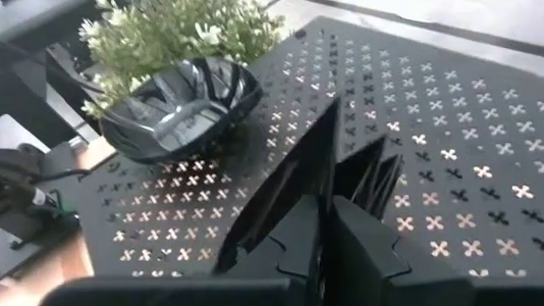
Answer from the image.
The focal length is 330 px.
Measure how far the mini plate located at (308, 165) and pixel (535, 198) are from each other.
about 8.4 cm
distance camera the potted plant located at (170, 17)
about 26.1 cm
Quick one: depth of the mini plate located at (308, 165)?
about 12.0 cm
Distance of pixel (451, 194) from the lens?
about 12.7 cm
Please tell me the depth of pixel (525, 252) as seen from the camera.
about 10.5 cm
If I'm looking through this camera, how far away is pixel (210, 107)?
about 20.3 cm
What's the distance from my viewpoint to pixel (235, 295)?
about 3.6 cm
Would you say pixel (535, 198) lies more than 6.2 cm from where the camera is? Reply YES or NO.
YES
